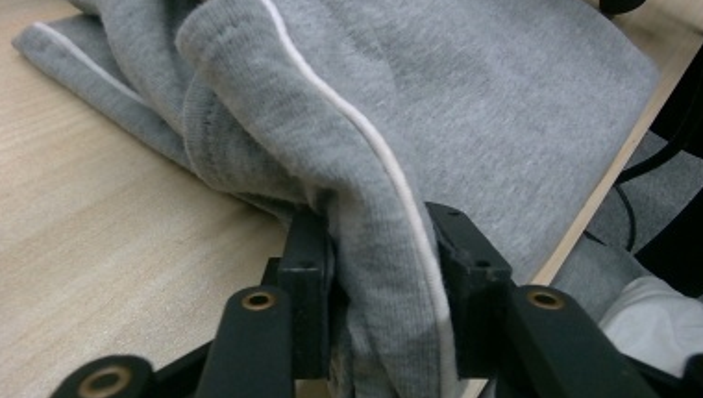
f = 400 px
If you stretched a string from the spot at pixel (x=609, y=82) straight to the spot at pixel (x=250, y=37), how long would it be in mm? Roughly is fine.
Straight line: 195mm.
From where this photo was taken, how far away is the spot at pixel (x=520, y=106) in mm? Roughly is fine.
174mm.
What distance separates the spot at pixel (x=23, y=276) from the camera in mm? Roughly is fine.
About 97mm.
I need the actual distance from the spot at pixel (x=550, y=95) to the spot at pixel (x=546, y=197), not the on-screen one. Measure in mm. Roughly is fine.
It's about 61mm.
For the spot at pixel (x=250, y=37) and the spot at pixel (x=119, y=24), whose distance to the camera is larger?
The farther one is the spot at pixel (x=119, y=24).
